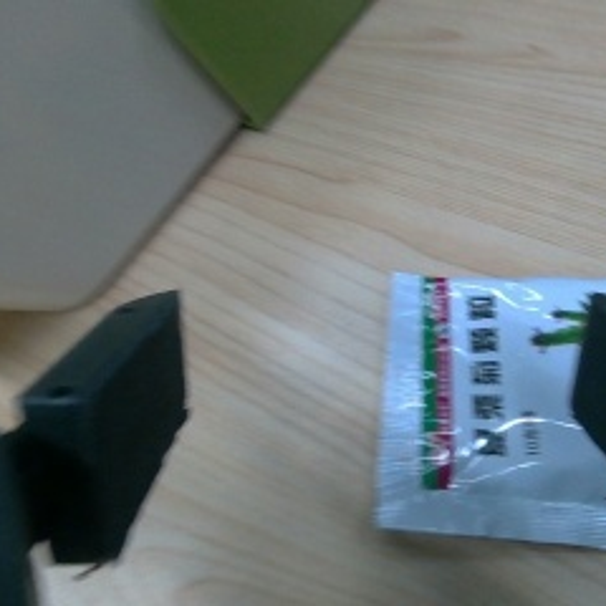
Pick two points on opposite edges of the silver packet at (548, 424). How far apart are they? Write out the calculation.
Actual size ≈ 6.6 cm
Edges: (540, 540), (559, 279)
Size in pixels = √((559 - 540)² + (540 - 279)²) = 262 px
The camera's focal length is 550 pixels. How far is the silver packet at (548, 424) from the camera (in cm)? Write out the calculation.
Distance from the camera = focal length × actual size / size in pixels = 550 × 6.6 / 262 = 13.9 cm
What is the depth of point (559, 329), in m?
0.14
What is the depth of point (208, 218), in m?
0.19
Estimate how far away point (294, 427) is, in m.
0.14
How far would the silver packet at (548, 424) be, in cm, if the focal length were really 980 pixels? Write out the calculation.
Distance from the camera = focal length × actual size / size in pixels = 980 × 6.6 / 262 = 24.7 cm
